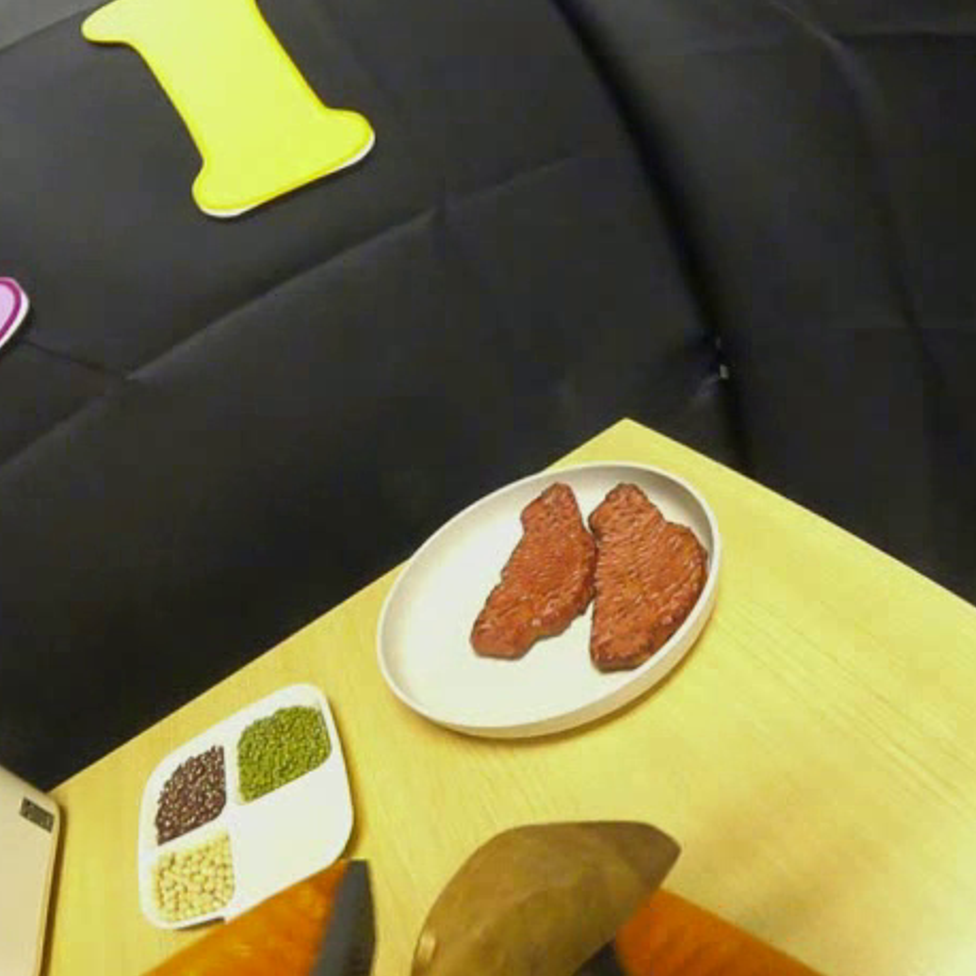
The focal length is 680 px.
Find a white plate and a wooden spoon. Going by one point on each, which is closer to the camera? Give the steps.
White plate: pixel (489, 695), depth ~ 35.5 cm
Wooden spoon: pixel (535, 947), depth ~ 9.3 cm
Compare the depths: 9.3 < 35.5
Answer: wooden spoon
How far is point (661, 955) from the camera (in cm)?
9.5
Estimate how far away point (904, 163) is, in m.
0.401
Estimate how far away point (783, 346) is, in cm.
63.0
